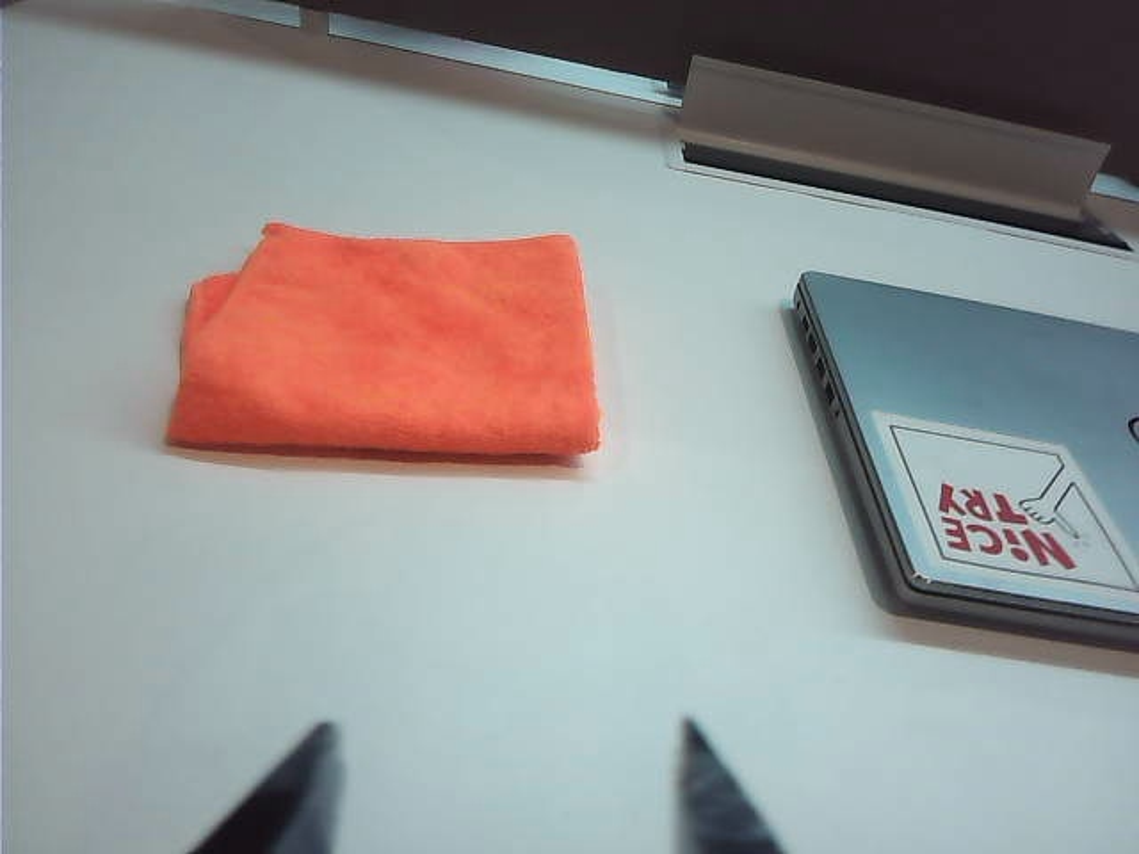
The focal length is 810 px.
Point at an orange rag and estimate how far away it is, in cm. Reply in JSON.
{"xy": [342, 342], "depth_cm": 33.0}
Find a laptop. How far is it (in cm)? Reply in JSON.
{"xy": [983, 418], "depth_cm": 36.5}
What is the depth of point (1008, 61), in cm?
68.3
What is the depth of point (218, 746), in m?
0.208
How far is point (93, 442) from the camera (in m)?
0.282
